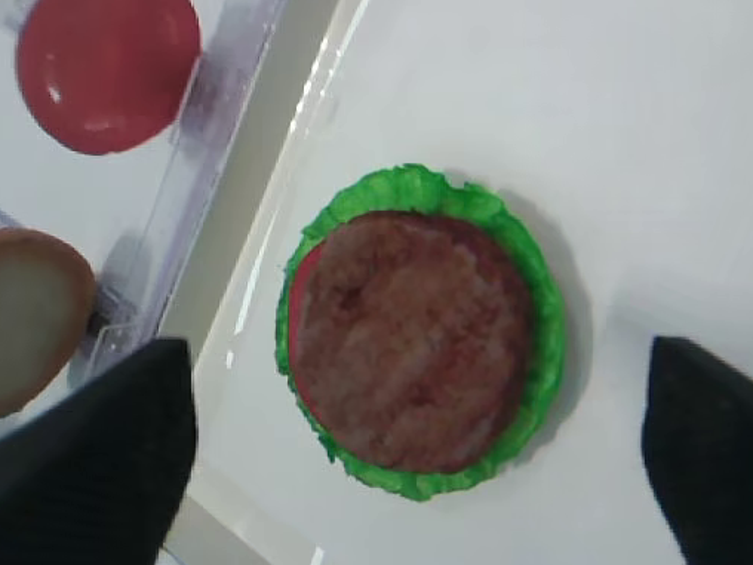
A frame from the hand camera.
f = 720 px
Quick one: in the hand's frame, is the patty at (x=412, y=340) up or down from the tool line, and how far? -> Down: 0.054 metres
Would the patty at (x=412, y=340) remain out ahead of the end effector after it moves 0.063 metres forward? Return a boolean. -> True
